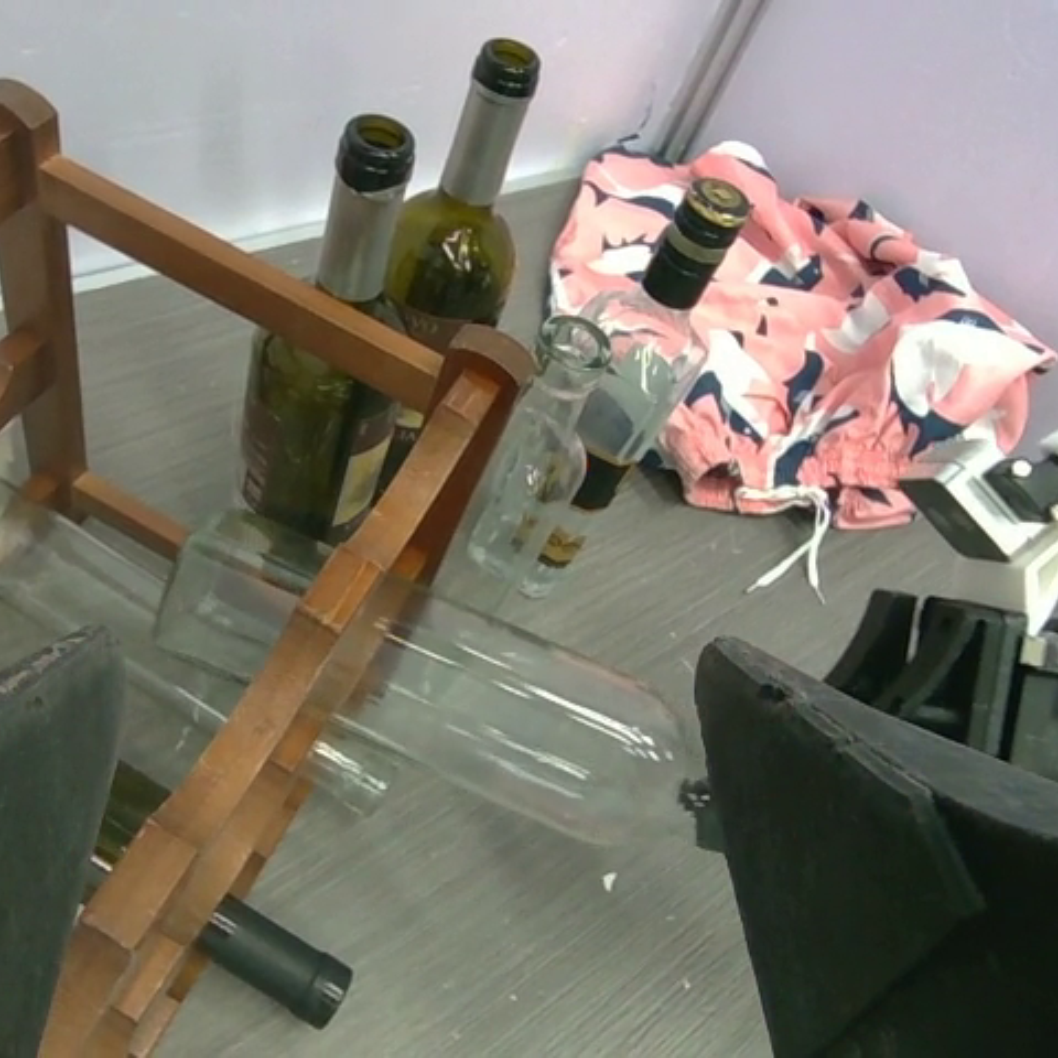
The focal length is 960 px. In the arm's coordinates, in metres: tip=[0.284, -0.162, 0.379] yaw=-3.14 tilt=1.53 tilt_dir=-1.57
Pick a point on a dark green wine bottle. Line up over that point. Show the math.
Dark green wine bottle: at (452, 252)
Spot straight below the gripper: (247, 1053)
Error right in the image ≈ 0.049 m
Error up in the image ≈ 0.320 m
Image right, in the arm's axes = (cos(yaw), sin(yaw)) = (cos(-3.14), sin(-3.14)) = (-1.000, -0.002)
Image up, in the arm's axes = (-sin(yaw), cos(yaw)) = (0.002, -1.000)
Move = error right × image right + error up × image up = 0.049 × (-1.000, -0.002) + 0.320 × (0.002, -1.000) = (-0.048, -0.320) m
Goal = tip + move = (0.284, -0.162) + (-0.048, -0.320) = (0.236, -0.482) m
Distance to move = √((-0.048)² + (-0.320)²) = 0.324 m
Lined up before the move (within 0.02 m)? 0.324 ≥ 0.02, so no
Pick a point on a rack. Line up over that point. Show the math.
Rack: at (5, 188)
Spot straight below the gripper: (247, 1053)
Error right in the image ≈ -0.140 m
Error up in the image ≈ 0.251 m
Image right, in the arm's axes = (cos(yaw), sin(yaw)) = (cos(-3.14), sin(-3.14)) = (-1.000, -0.002)
Image up, in the arm's axes = (-sin(yaw), cos(yaw)) = (0.002, -1.000)
Move = error right × image right + error up × image up = -0.140 × (-1.000, -0.002) + 0.251 × (0.002, -1.000) = (0.141, -0.251) m
Goal = tip + move = (0.284, -0.162) + (0.141, -0.251) = (0.425, -0.413) m
Distance to move = √(0.141² + (-0.251)²) = 0.288 m
Lined up before the move (within 0.02 m)? 0.288 ≥ 0.02, so no
